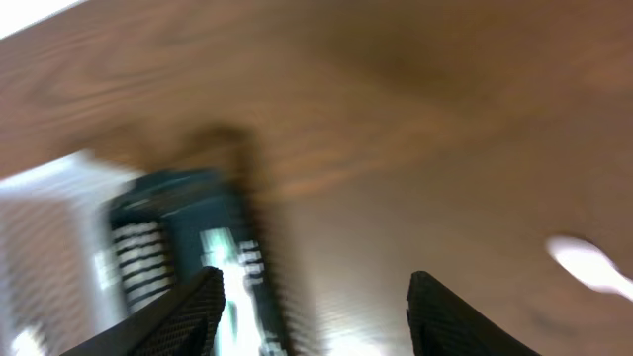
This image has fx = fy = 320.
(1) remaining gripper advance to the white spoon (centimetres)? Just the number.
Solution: 17.6
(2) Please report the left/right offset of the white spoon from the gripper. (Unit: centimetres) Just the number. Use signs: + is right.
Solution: 25.3
